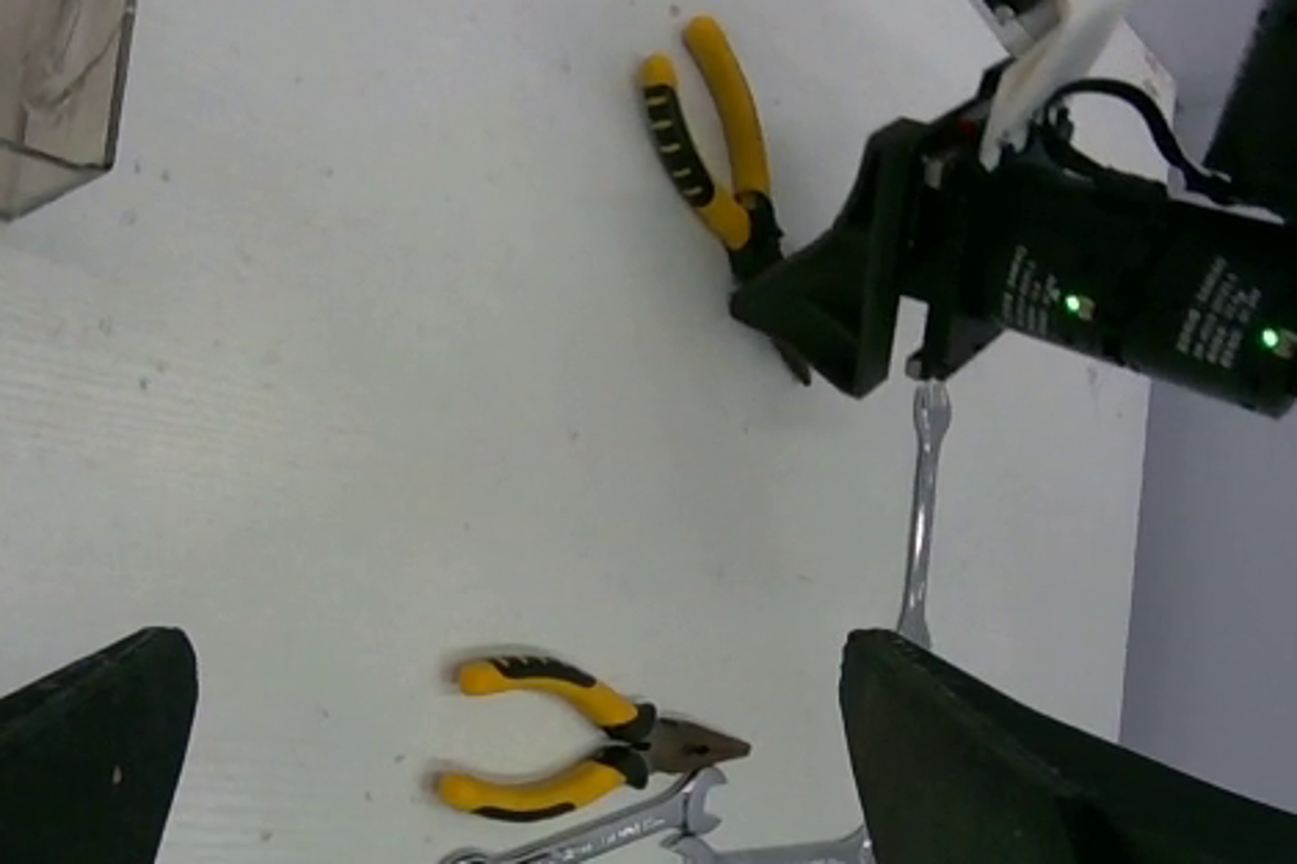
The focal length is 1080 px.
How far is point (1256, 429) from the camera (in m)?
0.773
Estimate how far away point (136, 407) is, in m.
0.301
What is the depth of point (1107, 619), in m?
0.746
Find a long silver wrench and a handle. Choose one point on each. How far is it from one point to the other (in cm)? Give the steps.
Long silver wrench: at (931, 412), depth ≈ 57.7 cm
Handle: at (669, 131), depth ≈ 42.3 cm
Offset across the image ≈ 18.3 cm
Depth offset = 57.7 − 42.3 = 15.4 cm
Distance = √(offset across the image² + depth offset²) = √(18.3² + 15.4²) = 23.9 cm
